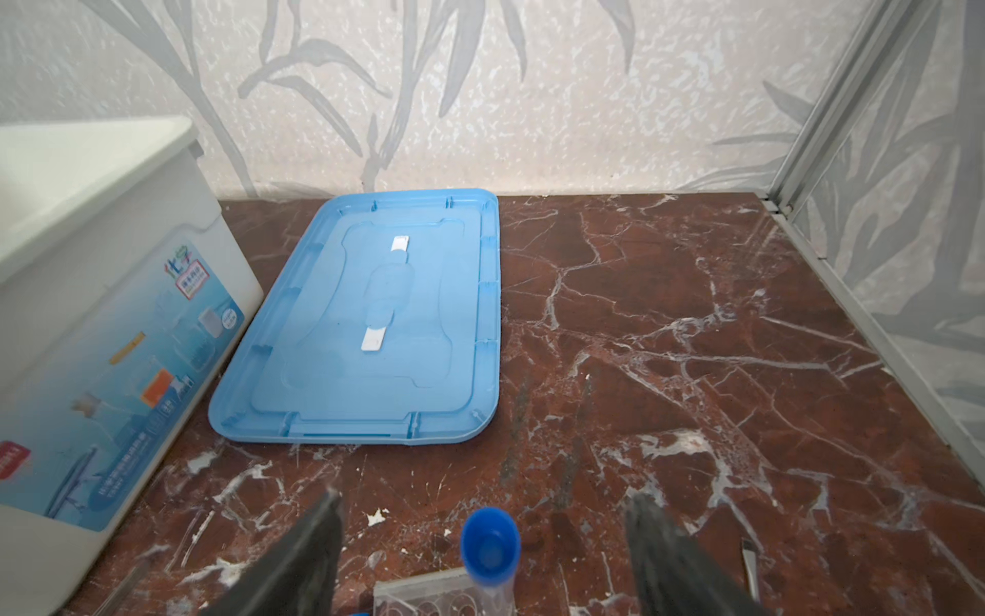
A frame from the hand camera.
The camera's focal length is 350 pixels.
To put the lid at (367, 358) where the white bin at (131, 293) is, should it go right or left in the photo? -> left
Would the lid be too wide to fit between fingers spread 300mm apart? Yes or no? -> No
